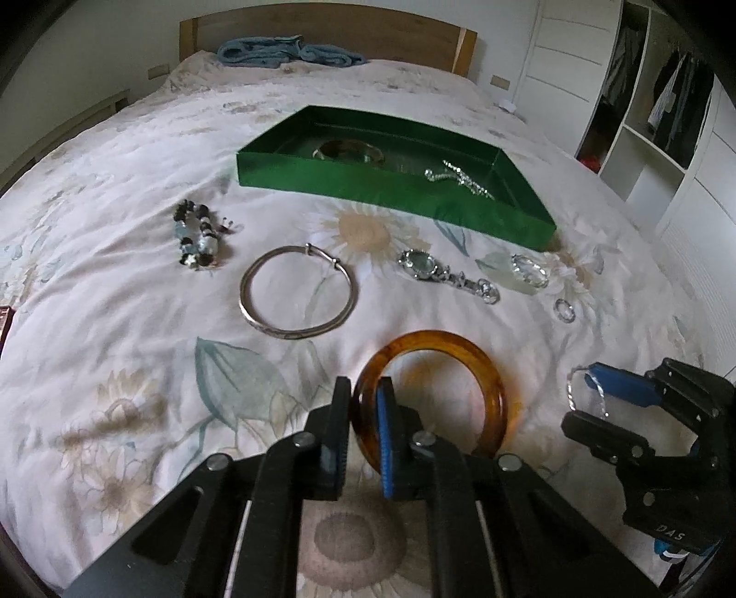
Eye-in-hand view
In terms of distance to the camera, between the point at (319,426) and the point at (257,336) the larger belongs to the point at (257,336).
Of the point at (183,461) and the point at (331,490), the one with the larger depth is the point at (183,461).
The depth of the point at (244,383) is 4.9 inches.
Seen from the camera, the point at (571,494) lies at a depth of 4.0 inches.
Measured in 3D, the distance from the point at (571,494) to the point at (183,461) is 8.0 inches.
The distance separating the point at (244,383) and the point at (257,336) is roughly 1.1 inches.
